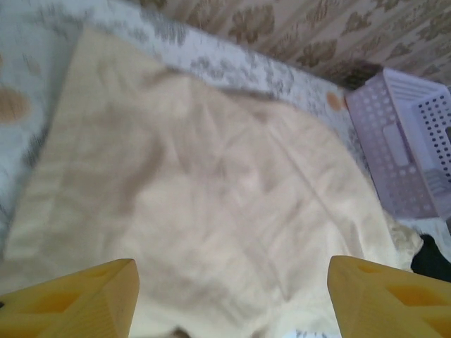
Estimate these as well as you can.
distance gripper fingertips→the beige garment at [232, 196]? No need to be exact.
Roughly 15 centimetres.

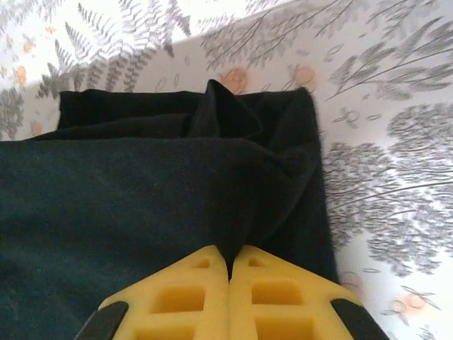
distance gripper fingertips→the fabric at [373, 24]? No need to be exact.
Roughly 15 centimetres.

